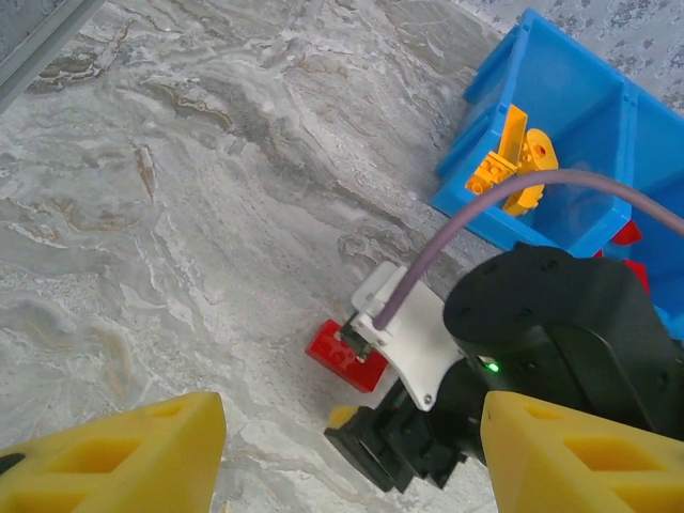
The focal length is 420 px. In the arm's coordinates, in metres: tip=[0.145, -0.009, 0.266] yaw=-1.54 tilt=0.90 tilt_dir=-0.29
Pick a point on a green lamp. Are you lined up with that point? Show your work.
Green lamp: at (491, 368)
Where the gripper would land if lowered vertically: (230, 424)
Error right in the image ≈ 0.075 m
Error up in the image ≈ 0.019 m
Image right, in the arm's axes = (cos(yaw), sin(yaw)) = (cos(-1.54), sin(-1.54)) = (0.031, -1.000)
Image up, in the arm's axes = (-sin(yaw), cos(yaw)) = (1.000, 0.031)
Move = error right · image right + error up · image up = 0.075 · (0.031, -1.000) + 0.019 · (1.000, 0.031) = (0.021, -0.074) m
Goal = tip + move = (0.145, -0.009) + (0.021, -0.074) = (0.166, -0.083) m
Distance to move = √(0.021² + (-0.074)²) = 0.077 m
Lined up (within 0.02 m)? 0.077 ≥ 0.02, so no
